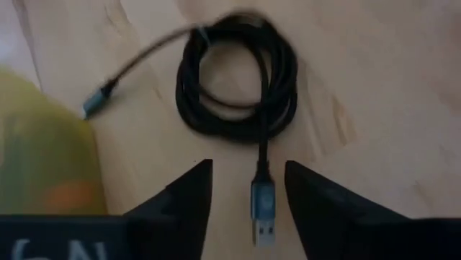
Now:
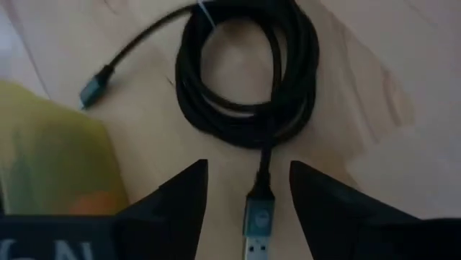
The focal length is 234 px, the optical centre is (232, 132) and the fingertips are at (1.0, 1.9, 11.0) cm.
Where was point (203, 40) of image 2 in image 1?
[199, 57]
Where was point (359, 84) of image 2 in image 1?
[315, 108]
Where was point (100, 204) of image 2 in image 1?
[76, 198]
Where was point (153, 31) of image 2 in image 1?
[156, 50]
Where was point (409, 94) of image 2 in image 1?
[353, 119]
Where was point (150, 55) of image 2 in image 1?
[146, 75]
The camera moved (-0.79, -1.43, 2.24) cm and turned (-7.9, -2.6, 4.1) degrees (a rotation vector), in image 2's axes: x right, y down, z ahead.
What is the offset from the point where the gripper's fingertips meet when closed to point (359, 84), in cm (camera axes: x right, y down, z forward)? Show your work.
Same point in image 1: (315, 108)
Lens distortion: small
Corrected for the turn = (315, 108) rotated by (7.9, 2.6, -4.1) degrees = (326, 67)
Disparity in x = 326 − 359 = -33 px
Pixels from centre = 326 − 232 = 94 px
Depth = (focal length × move right − pixels from centre × move ahead) / disparity = (234 × (-0.79) − 94 × 2.24) / (-33) = (-184.86 − 210.56) / (-33) = -395.42 / (-33) = 12.0 cm
Right of the camera = (x − centre x) × depth / focal length = (359 − 232) × 12.0 / 234 = 6.5 cm
Down from the camera = (y − centre y) × depth / focal length = (84 − 132) × 12.0 / 234 = -2.5 cm
From the fingertips = (right, down, depth) − fingertips = (6.5, -2.5, 12.0) − (1.0, 1.9, 11.0) = (5.5, -4.4, 1.0) cm
Between the fingers? no
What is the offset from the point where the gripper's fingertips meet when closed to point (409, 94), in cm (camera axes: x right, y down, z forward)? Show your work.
Same point in image 1: (353, 119)
Lens distortion: small
Corrected for the turn = (353, 119) rotated by (7.9, 2.6, -4.1) degrees = (367, 76)
Disparity in x = 367 − 409 = -42 px
Pixels from centre = 367 − 232 = 135 px
Depth = (focal length × move right − pixels from centre × move ahead) / disparity = (234 × (-0.79) − 135 × 2.24) / (-42) = (-184.86 − 302.4) / (-42) = -487.26 / (-42) = 11.6 cm
Right of the camera = (x − centre x) × depth / focal length = (409 − 232) × 11.6 / 234 = 8.8 cm
Down from the camera = (y − centre y) × depth / focal length = (94 − 132) × 11.6 / 234 = -1.9 cm
From the fingertips = (right, down, depth) − fingertips = (8.8, -1.9, 11.6) − (1.0, 1.9, 11.0) = (7.8, -3.8, 0.6) cm
Between the fingers? no
